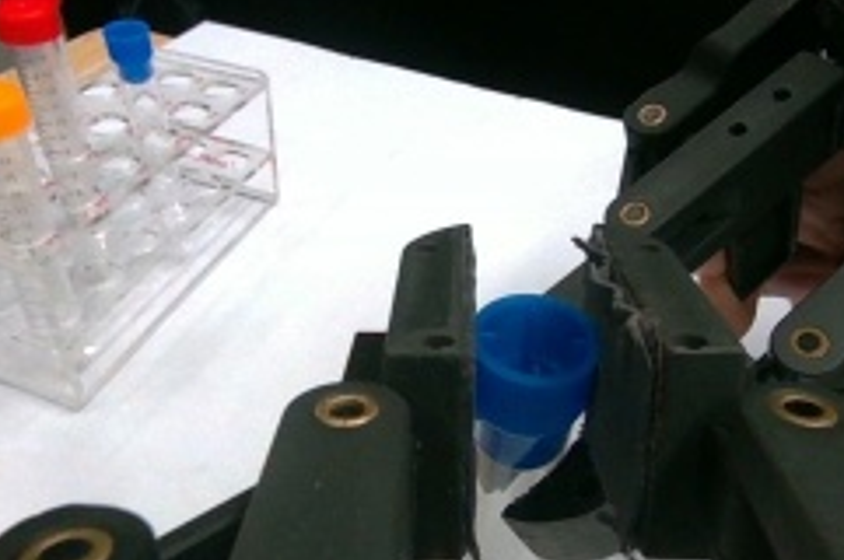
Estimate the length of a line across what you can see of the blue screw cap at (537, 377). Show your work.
Physical size ≈ 2.3 cm
Edges: (537, 295), (537, 467)
Apparent size = 467 − 295 = 172 px
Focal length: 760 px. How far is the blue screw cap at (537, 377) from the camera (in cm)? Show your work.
Depth = focal length × physical size / apparent size = 760 × 2.3 / 172 = 10.2 cm
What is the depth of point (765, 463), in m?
0.064
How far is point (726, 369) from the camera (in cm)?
7.3
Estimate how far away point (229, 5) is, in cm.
121.9
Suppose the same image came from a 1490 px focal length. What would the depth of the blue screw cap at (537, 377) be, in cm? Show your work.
Depth = focal length × physical size / apparent size = 1490 × 2.3 / 172 = 19.9 cm
